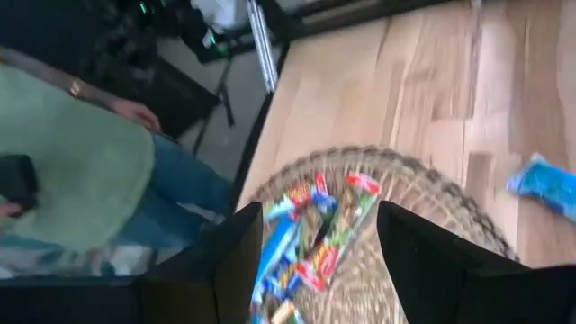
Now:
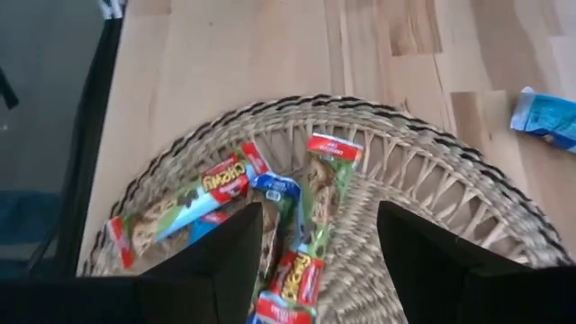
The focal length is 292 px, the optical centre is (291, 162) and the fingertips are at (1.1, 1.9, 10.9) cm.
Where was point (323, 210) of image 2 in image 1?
[343, 220]
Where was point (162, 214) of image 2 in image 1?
[266, 207]
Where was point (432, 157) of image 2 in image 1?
[436, 201]
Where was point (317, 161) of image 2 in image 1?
[348, 191]
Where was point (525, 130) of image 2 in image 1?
[519, 191]
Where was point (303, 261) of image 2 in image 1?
[323, 247]
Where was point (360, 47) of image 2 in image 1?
[409, 112]
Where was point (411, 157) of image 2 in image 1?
[421, 198]
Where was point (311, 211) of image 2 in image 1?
[337, 220]
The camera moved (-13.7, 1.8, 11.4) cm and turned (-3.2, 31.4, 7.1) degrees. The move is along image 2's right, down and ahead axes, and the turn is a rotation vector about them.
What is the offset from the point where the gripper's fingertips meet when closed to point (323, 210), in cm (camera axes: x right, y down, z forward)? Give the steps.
Match in image 1: (343, 220)
Lens distortion: small
Without the rotation = (343, 220) rotated by (3.2, -31.4, -7.1) degrees = (184, 209)
Shift in x = 184 − 323 = -139 px
Pixels from centre = 184 − 291 = -107 px
Depth = (focal length × move right − pixels from centre × move ahead) ÷ shift = (292 × (-13.7) − (-107) × 11.4) ÷ (-139) = (-4000.4 − (-1219.8)) ÷ (-139) = -2780.6 ÷ (-139) = 20.0 cm
Right of the camera = (x − centre x) × depth ÷ focal length = (323 − 291) × 20.0 ÷ 292 = 2.2 cm
Down from the camera = (y − centre y) × depth ÷ focal length = (210 − 162) × 20.0 ÷ 292 = 3.3 cm
From the fingertips = (right, down, depth) − fingertips = (2.2, 3.3, 20.0) − (1.1, 1.9, 10.9) = (1.1, 1.4, 9.1) cm
Would the fingertips close on that exact spot? no
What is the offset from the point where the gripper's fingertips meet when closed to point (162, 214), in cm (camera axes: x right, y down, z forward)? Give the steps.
Match in image 1: (266, 207)
Lens distortion: small
Without the rotation = (266, 207) rotated by (3.2, -31.4, -7.1) degrees = (85, 213)
Shift in x = 85 − 162 = -77 px
Pixels from centre = 85 − 291 = -206 px
Depth = (focal length × move right − pixels from centre × move ahead) ÷ shift = (292 × (-13.7) − (-206) × 11.4) ÷ (-77) = (-4000.4 − (-2348.4)) ÷ (-77) = -1652 ÷ (-77) = 21.5 cm
Right of the camera = (x − centre x) × depth ÷ focal length = (162 − 291) × 21.5 ÷ 292 = -9.5 cm
Down from the camera = (y − centre y) × depth ÷ focal length = (214 − 162) × 21.5 ÷ 292 = 3.8 cm
From the fingertips = (right, down, depth) − fingertips = (-9.5, 3.8, 21.5) − (1.1, 1.9, 10.9) = (-10.6, 1.9, 10.6) cm
Would the fingertips close on that exact spot? no
